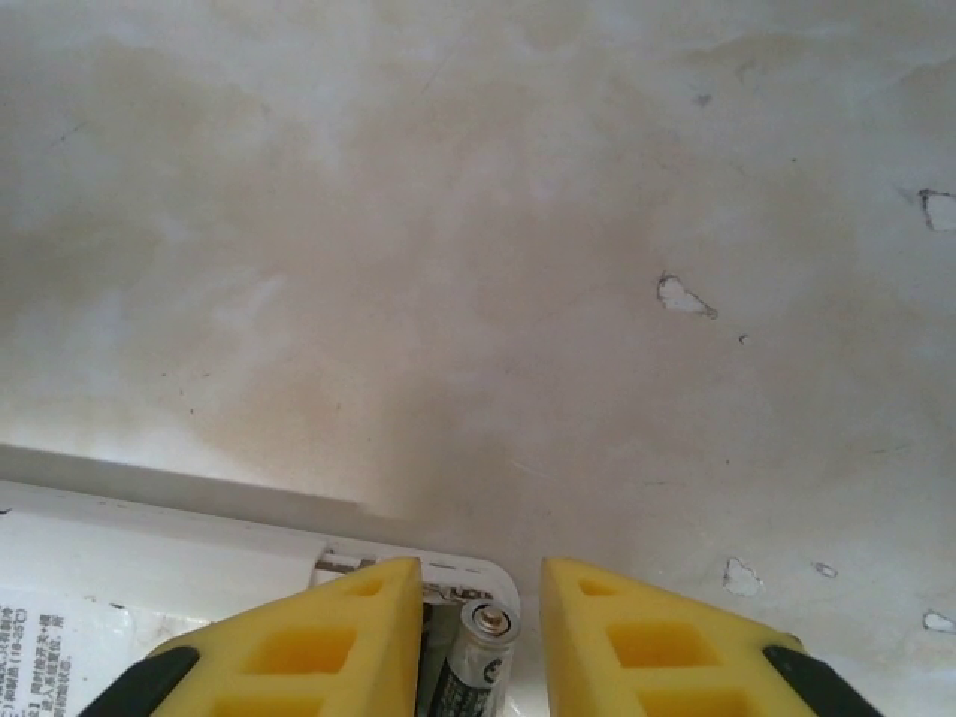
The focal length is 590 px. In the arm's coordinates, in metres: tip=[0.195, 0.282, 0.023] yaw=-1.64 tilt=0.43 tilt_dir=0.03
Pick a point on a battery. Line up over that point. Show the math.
Battery: pixel (489, 628)
Going straight down, the gripper lands at: (485, 554)
Error right in the picture ≈ 0.000 m
Error up in the picture ≈ -0.007 m
Picture right, in the arm's axes = (cos(yaw), sin(yaw)) = (cos(-1.64), sin(-1.64)) = (-0.069, -0.998)
Picture up, in the arm's axes = (-sin(yaw), cos(yaw)) = (0.998, -0.069)
Move = error right × picture right + error up × picture up = 0.000 × (-0.069, -0.998) + (-0.007) × (0.998, -0.069) = (-0.007, 0.000) m
New position = tip + move = (0.195, 0.282) + (-0.007, 0.000) = (0.188, 0.282) m
Distance to move = √((-0.007)² + 0.000²) = 0.007 m
Lined up already (within 0.02 m)? 0.007 < 0.02, so yes
